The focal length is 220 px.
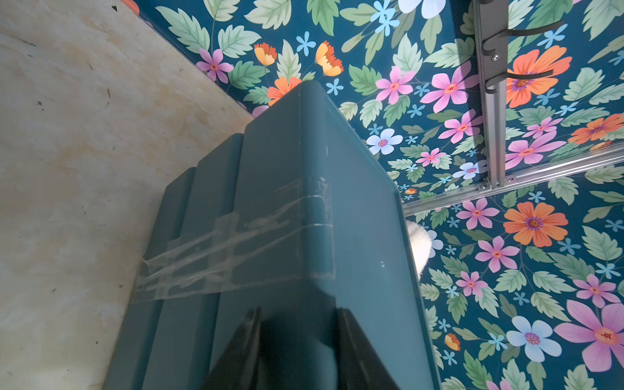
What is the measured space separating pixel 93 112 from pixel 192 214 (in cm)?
16.4

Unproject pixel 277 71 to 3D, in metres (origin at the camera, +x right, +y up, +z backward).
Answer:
(-0.064, 0.211, -0.399)

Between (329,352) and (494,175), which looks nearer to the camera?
(329,352)

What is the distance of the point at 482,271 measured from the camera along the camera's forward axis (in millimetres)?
646

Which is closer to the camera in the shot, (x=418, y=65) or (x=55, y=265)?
(x=55, y=265)

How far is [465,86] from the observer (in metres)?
0.442

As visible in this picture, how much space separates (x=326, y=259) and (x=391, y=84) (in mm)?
439

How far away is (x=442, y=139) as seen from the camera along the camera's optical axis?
1.833 feet

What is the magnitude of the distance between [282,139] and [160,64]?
0.914 feet

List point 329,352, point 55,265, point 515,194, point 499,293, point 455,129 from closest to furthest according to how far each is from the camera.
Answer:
1. point 329,352
2. point 55,265
3. point 455,129
4. point 499,293
5. point 515,194

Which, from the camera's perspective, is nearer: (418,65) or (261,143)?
(261,143)

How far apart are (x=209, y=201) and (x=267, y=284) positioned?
9.5cm

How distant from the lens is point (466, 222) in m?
0.716

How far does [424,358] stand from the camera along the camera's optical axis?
18.2 cm

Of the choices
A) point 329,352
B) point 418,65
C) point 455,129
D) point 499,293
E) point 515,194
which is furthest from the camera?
point 515,194

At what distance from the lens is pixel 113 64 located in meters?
0.241

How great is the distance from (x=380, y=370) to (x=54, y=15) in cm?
38.4

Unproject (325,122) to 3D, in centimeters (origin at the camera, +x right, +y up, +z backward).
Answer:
(0.8, 4.4, -14.0)

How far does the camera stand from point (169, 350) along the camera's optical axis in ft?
0.399

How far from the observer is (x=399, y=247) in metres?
0.206

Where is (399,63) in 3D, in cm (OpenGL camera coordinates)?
(15.6, 22.1, -40.0)

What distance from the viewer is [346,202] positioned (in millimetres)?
138

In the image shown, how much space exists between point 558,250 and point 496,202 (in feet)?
0.547
